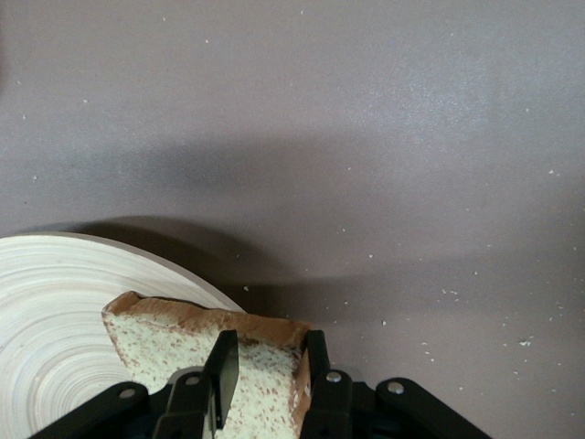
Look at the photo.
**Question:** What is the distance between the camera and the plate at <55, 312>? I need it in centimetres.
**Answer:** 22.1 cm

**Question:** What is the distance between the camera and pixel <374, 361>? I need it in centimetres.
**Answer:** 22.6 cm

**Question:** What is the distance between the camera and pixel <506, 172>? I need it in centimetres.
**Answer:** 19.2 cm

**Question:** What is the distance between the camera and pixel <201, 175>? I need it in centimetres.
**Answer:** 21.1 cm

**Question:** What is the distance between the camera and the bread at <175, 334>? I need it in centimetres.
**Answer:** 17.1 cm

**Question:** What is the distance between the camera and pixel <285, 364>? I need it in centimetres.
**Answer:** 15.2 cm

